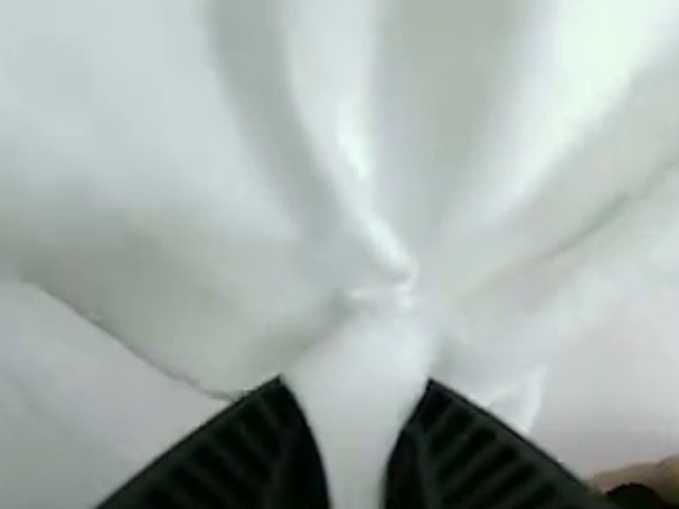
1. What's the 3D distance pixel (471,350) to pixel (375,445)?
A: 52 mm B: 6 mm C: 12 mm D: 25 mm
D: 25 mm
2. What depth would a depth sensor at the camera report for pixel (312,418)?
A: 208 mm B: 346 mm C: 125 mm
C: 125 mm
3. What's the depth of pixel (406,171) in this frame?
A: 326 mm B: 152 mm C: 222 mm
B: 152 mm
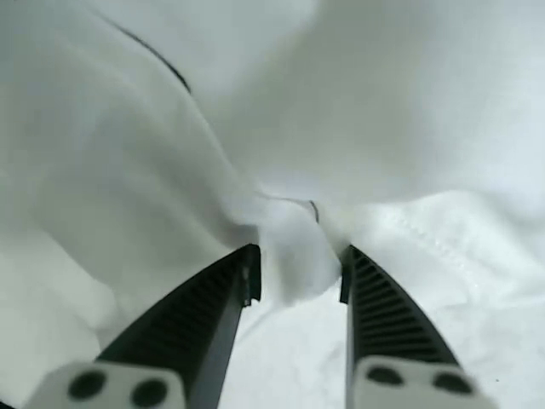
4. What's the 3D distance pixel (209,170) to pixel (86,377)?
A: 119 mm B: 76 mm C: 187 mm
B: 76 mm
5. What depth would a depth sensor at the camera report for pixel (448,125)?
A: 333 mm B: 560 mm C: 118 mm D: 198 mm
C: 118 mm
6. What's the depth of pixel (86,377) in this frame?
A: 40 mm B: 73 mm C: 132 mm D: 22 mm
B: 73 mm
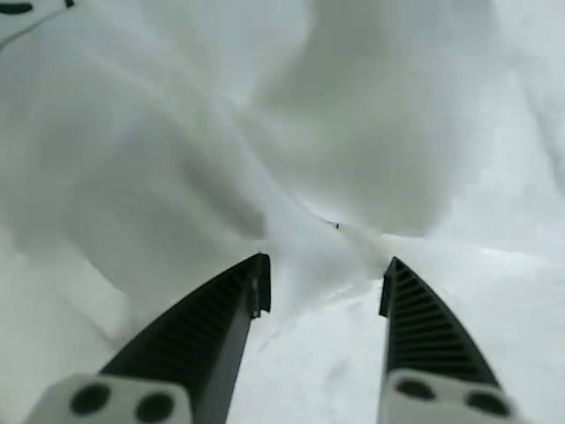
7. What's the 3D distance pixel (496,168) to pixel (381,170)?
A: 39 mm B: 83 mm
A: 39 mm
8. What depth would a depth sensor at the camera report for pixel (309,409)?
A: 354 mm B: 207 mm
B: 207 mm
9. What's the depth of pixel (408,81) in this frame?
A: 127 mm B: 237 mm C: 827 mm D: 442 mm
A: 127 mm
